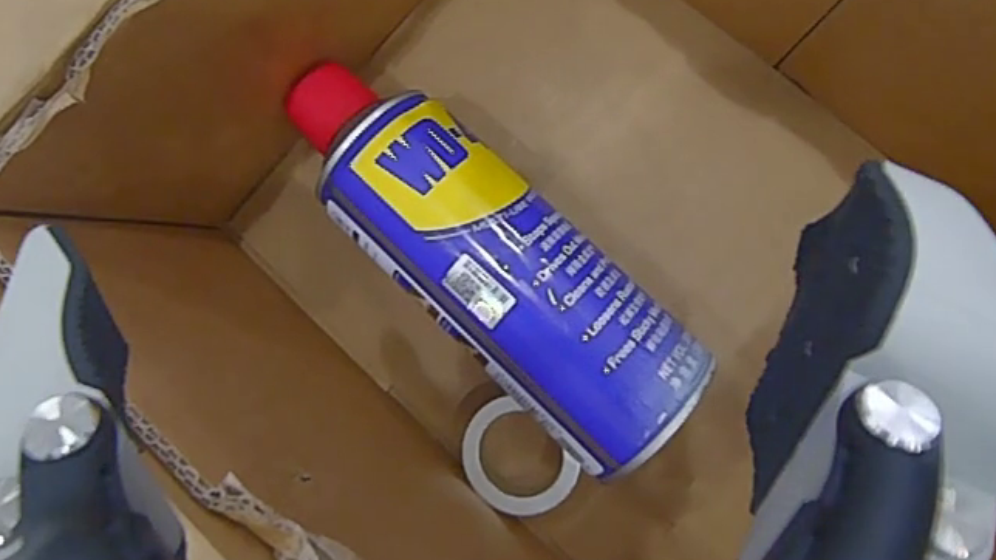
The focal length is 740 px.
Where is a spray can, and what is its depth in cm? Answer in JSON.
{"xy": [610, 373], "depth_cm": 25.6}
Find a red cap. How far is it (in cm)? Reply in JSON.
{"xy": [328, 95], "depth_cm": 30.4}
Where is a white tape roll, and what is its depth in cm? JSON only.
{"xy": [506, 503], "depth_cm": 30.6}
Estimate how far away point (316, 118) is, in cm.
30.3
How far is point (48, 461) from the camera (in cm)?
7.6
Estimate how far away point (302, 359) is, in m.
0.296
